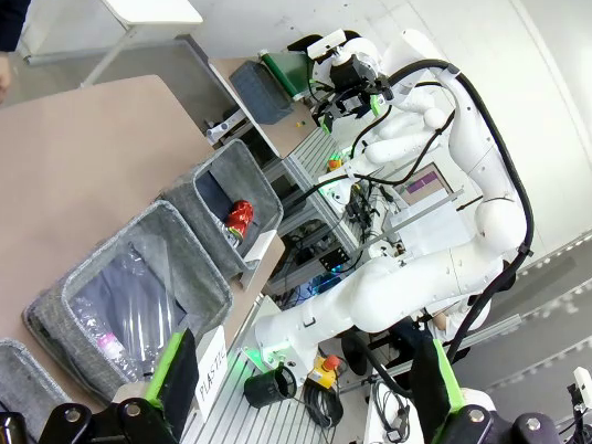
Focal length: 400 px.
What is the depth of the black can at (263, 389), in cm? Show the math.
Physical size ≈ 12.5 cm
Opposite edges: (246, 397), (294, 378)
Size in pixels = √((294 − 246)² + (397 − 378)²) = 52 px
Distance from the camera = focal length × physical size / size in pixels = 400 × 12.5 / 52 = 96.2 cm
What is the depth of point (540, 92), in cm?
258.0
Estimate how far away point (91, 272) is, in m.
0.55
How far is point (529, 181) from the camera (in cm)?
297.2
